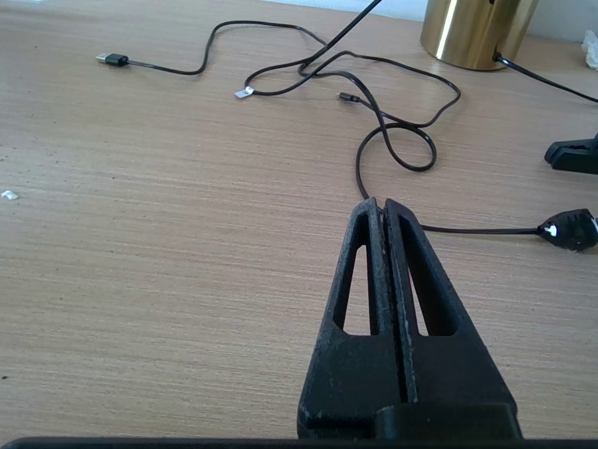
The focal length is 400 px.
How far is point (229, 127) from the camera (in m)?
0.366
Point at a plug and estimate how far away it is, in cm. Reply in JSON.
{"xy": [571, 229], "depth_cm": 30.0}
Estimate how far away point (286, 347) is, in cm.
24.1
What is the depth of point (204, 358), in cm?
23.2
